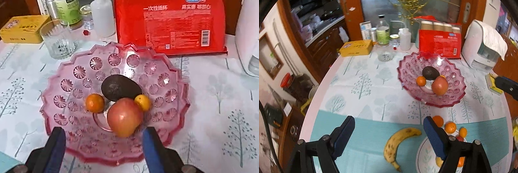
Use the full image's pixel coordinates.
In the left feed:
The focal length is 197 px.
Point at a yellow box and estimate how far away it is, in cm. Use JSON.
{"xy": [24, 29], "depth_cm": 60.1}
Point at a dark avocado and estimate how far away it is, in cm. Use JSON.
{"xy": [120, 88], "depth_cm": 38.7}
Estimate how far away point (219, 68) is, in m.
0.438
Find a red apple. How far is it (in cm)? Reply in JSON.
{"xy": [124, 116], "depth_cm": 32.8}
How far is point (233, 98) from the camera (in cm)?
37.8
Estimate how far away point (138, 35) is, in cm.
44.3
